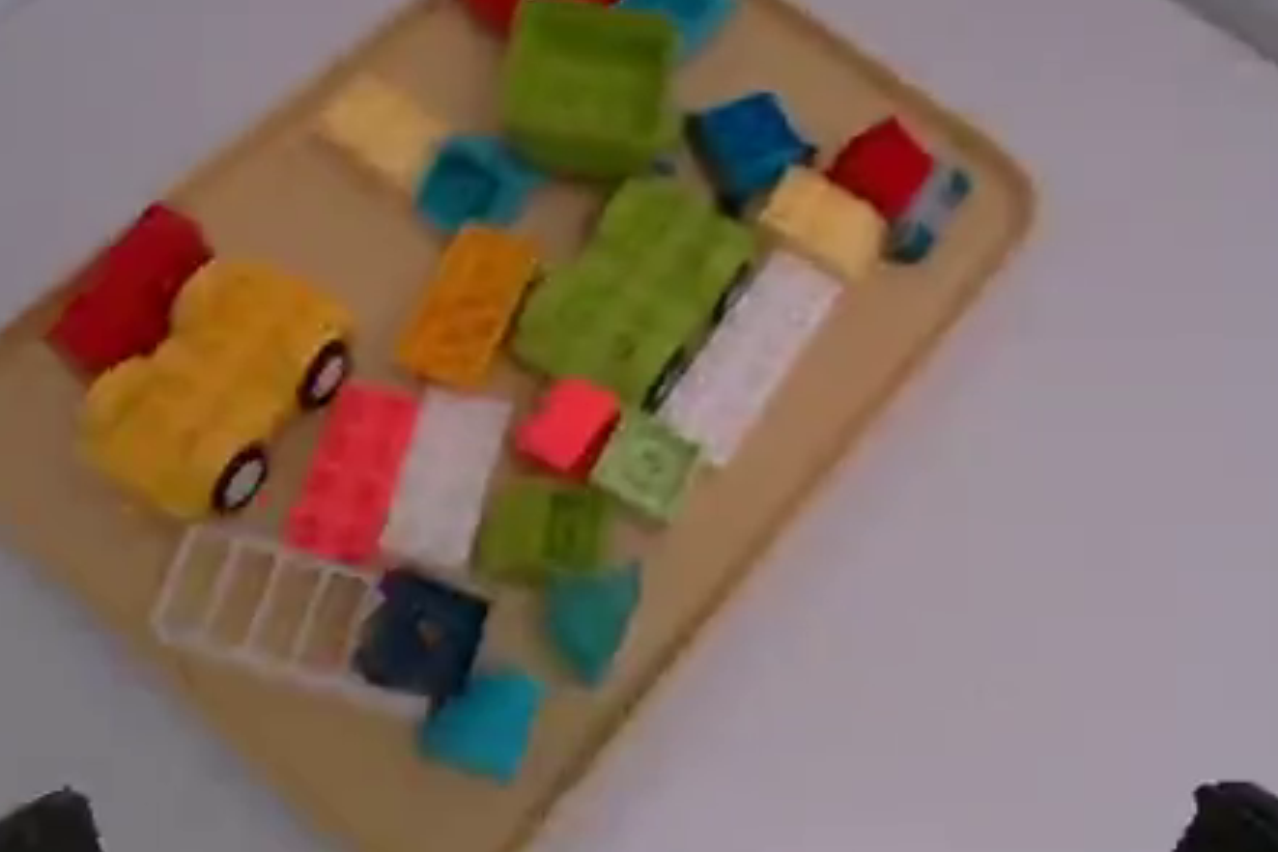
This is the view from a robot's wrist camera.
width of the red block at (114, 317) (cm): 3
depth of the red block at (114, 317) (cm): 40
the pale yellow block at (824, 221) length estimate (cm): 5
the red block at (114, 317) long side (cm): 6
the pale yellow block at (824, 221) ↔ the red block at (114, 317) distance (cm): 27
